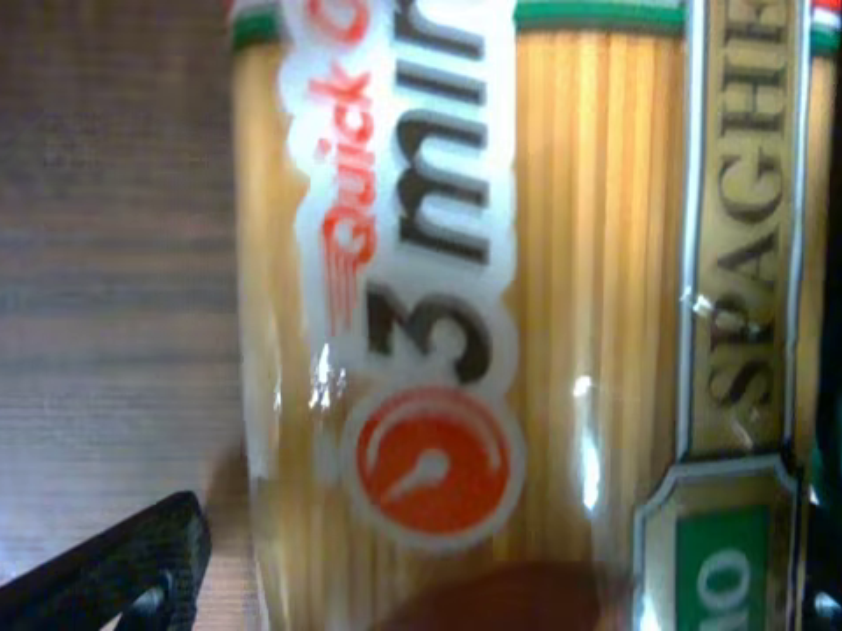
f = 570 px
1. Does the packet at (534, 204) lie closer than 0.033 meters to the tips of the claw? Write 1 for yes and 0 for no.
0
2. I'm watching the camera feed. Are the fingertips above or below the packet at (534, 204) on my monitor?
below
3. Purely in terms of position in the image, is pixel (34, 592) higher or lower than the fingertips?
lower
